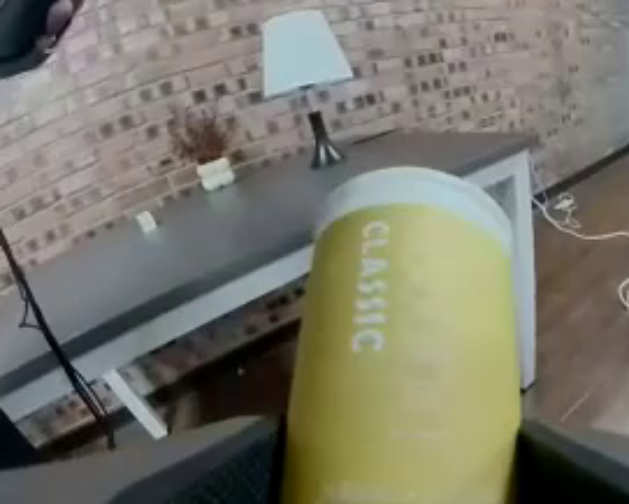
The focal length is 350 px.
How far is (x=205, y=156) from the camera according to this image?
1025 mm

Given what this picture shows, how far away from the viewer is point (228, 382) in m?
1.413

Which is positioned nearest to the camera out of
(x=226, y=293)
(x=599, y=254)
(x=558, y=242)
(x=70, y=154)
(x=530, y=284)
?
(x=226, y=293)

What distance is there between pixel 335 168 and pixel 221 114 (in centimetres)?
64.6

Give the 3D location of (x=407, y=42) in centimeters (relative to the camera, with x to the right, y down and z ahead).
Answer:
(37.3, -91.8, 135.5)

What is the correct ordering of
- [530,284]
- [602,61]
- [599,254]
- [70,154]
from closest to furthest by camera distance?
1. [530,284]
2. [70,154]
3. [599,254]
4. [602,61]

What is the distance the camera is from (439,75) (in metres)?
1.447

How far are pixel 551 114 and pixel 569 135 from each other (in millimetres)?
269

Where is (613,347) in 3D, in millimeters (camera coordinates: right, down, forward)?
(961, 320, 858)

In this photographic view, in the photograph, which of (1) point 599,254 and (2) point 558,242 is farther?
(2) point 558,242

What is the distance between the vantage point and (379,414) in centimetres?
7.3

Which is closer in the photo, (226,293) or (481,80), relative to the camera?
(226,293)

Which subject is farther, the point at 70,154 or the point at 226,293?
the point at 70,154

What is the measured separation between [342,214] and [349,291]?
0.027m

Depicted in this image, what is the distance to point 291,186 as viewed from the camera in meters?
0.752

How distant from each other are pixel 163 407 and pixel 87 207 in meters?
0.844

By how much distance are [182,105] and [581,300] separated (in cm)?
164.4

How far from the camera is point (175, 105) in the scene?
1159mm

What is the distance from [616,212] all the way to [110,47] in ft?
8.094

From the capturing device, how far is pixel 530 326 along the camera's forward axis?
80.9 centimetres

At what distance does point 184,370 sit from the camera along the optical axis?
1.436 metres

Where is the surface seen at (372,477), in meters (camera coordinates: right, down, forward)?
(0.011, 0.050, 0.068)

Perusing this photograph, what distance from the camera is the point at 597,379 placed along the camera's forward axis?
0.799m
